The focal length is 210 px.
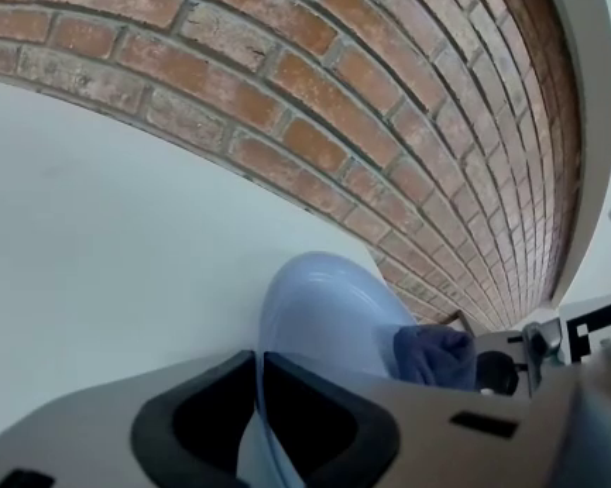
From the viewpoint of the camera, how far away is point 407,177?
0.38m

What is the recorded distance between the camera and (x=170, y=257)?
0.16 m

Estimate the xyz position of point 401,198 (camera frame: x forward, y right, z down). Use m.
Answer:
(0.408, 0.186, -0.088)

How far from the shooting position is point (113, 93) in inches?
7.01

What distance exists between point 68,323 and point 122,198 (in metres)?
0.12

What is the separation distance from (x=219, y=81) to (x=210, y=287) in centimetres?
25.3

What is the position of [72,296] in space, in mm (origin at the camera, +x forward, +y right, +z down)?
(81, -141, 33)

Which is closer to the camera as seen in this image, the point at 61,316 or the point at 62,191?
the point at 61,316

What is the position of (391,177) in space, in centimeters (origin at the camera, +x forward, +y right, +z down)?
(37.4, 15.5, -11.8)

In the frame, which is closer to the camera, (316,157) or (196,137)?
(196,137)

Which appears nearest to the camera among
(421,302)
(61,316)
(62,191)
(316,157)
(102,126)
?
(61,316)

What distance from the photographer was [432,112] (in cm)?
30.7

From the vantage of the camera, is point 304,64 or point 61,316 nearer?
point 61,316

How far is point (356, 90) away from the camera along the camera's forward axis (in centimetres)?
26.9

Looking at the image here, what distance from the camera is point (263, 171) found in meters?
0.32

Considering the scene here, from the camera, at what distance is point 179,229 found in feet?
0.59

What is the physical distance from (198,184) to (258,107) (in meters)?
0.13

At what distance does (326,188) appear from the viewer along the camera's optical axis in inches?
14.20

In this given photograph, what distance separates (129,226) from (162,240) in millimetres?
32

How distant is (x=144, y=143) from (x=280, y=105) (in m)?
0.19

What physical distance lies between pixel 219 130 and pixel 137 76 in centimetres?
13.4

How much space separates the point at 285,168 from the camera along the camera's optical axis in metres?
0.32

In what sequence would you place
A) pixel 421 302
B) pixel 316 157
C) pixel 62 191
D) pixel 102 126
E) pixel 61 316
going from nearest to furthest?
pixel 61 316, pixel 62 191, pixel 102 126, pixel 316 157, pixel 421 302
